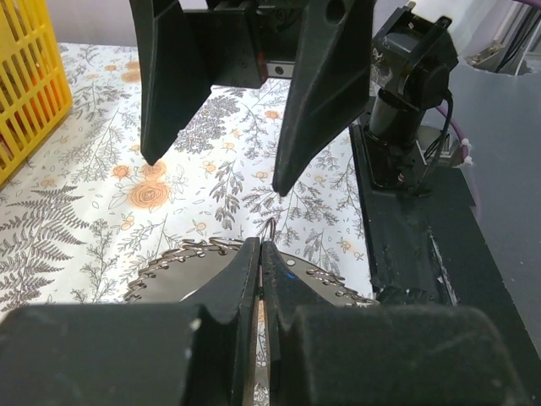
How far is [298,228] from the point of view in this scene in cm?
34.2

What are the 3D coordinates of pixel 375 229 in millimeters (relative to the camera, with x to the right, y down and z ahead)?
(117, 25, 345)

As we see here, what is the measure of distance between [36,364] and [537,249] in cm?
42.7

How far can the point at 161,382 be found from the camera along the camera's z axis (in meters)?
0.029

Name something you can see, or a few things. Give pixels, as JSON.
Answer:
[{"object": "small ring", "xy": [270, 229]}]

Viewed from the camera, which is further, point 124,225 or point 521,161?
point 521,161

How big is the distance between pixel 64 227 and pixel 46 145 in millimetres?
151

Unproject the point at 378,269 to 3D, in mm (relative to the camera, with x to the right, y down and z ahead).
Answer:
(108, 60, 312)

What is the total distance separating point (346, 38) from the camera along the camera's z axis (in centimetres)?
14.2

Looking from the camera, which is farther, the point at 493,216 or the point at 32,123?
the point at 32,123

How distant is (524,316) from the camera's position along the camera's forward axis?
285 millimetres

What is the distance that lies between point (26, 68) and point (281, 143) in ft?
1.254

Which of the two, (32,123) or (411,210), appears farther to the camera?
(32,123)

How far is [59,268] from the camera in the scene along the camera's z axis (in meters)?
0.303

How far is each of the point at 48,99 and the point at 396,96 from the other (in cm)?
43.1

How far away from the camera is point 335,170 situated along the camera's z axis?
40.3 cm

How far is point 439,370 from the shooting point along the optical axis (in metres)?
0.029

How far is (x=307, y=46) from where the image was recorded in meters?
0.142
